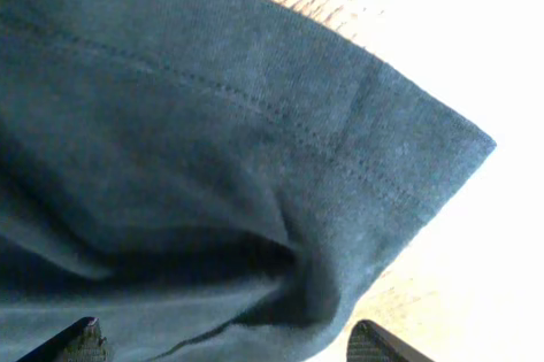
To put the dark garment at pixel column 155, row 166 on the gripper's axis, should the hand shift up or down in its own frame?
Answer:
Move up.
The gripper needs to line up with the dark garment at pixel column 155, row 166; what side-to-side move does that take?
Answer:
It comes to 1.9 cm to the left.
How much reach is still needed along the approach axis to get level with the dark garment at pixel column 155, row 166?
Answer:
It's 2.4 cm.
